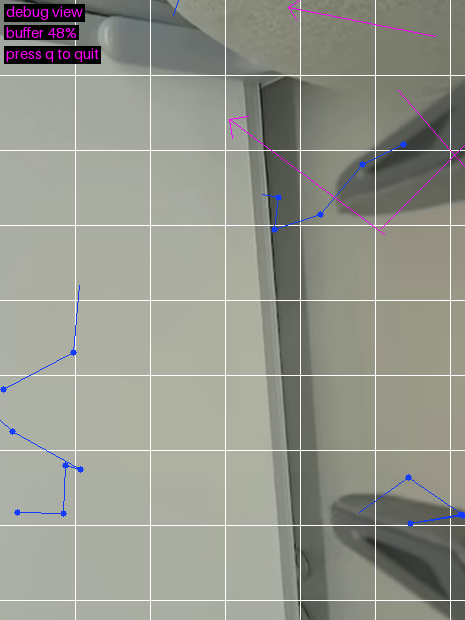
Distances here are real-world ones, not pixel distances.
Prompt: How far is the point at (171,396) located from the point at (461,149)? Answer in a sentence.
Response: The direct distance between the point at (171,396) and the point at (461,149) works out to 63.1 cm.

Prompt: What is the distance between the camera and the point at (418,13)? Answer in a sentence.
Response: Along the camera's viewing axis, the point at (418,13) is 36.2 cm out.

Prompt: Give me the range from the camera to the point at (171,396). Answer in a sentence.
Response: From where the picture was taken, the point at (171,396) is about 70.1 cm away.

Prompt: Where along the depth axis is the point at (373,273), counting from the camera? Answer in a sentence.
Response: Along the camera's viewing axis, the point at (373,273) is 72.7 cm out.

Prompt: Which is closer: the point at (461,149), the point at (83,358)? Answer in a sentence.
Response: Looking at the point at (461,149) and the point at (83,358), the camera sits closer to the point at (461,149).

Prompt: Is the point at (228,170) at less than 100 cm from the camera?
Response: Yes.

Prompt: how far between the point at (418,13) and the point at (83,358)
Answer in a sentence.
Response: The Euclidean distance from the point at (418,13) to the point at (83,358) measures 41.7 cm.

